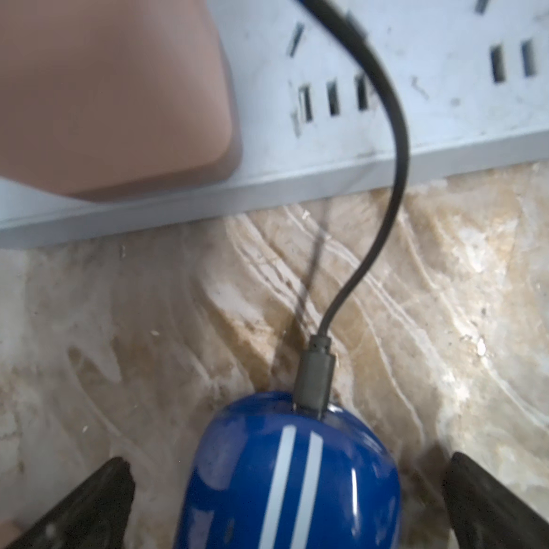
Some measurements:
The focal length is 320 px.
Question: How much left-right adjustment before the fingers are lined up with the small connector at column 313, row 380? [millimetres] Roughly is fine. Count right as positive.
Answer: 6

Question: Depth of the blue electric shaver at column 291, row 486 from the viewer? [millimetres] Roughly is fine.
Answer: 68

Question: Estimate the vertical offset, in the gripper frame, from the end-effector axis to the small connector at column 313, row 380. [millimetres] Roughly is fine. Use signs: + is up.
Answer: 33

